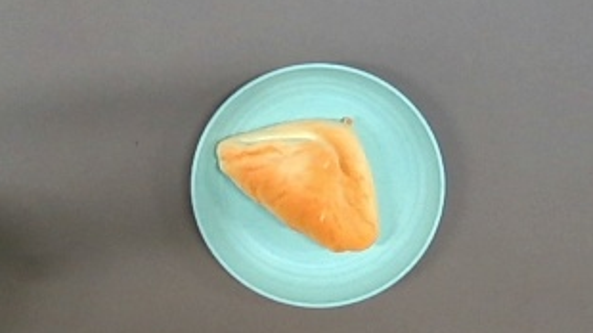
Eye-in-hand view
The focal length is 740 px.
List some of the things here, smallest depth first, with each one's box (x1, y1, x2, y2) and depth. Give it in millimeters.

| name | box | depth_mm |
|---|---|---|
| bread slice | [216, 119, 379, 253] | 562 |
| light blue plate | [191, 63, 446, 308] | 606 |

